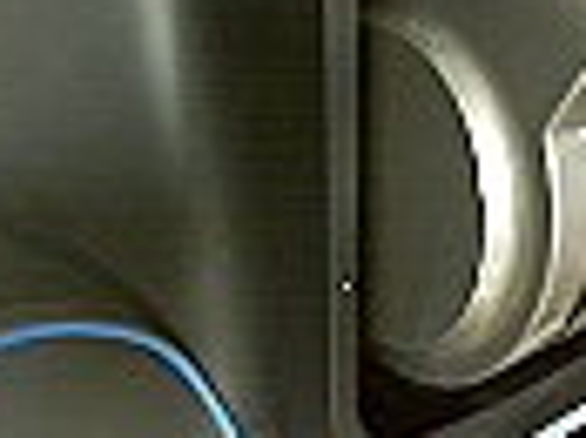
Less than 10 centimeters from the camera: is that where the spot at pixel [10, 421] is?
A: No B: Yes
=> A
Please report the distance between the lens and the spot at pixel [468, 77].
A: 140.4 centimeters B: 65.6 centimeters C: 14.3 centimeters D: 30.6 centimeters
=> C
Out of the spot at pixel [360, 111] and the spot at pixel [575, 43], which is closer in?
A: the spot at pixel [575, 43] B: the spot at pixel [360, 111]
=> A
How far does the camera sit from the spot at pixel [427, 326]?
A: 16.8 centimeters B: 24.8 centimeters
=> A
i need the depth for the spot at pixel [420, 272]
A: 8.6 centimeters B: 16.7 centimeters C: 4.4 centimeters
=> B
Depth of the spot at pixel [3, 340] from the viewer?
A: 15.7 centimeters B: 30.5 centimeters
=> A
